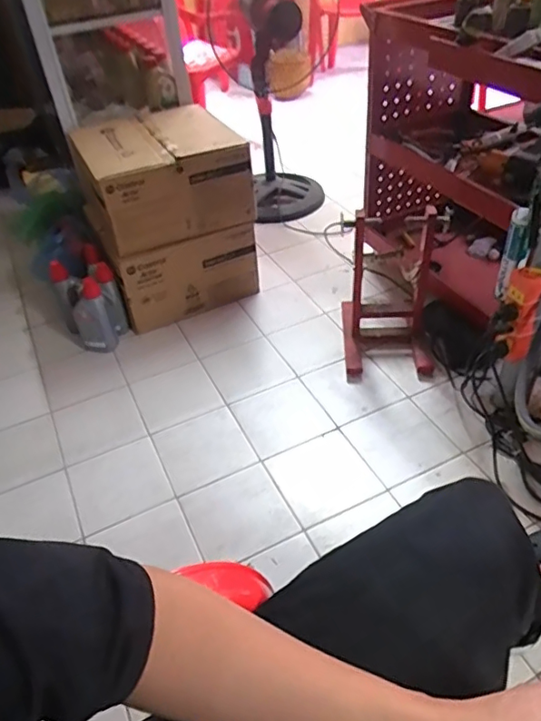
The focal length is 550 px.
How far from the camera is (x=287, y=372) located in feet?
4.95

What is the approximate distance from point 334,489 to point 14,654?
96.3 centimetres

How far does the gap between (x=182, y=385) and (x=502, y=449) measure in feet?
2.67

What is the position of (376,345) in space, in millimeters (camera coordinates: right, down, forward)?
(295, -42, 1544)

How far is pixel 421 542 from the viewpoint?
499 mm

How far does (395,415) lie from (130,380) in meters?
0.72

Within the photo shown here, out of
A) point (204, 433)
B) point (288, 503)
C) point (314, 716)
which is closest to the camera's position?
point (314, 716)

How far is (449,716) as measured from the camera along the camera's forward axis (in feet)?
1.09

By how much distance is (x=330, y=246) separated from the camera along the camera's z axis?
2.05 m

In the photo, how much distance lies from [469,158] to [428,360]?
1.873 ft

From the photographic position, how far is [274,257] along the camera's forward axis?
202.3cm

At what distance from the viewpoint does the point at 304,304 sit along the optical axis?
1.71m

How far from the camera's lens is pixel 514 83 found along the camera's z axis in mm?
1200

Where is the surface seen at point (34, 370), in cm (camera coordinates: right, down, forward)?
(-67.3, 3.0, 157.9)

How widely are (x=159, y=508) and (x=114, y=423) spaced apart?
0.947ft

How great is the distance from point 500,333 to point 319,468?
1.585 ft

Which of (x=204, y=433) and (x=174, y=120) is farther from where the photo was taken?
(x=174, y=120)

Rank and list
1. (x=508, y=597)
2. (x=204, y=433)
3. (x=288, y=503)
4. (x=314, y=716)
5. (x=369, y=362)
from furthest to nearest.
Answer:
(x=369, y=362), (x=204, y=433), (x=288, y=503), (x=508, y=597), (x=314, y=716)

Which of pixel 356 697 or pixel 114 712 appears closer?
pixel 356 697

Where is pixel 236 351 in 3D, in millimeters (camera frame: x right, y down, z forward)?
(-99, -25, 1610)

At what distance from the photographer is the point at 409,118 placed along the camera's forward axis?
5.631 feet

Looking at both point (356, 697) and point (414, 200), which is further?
point (414, 200)

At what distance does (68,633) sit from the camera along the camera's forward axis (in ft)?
0.98
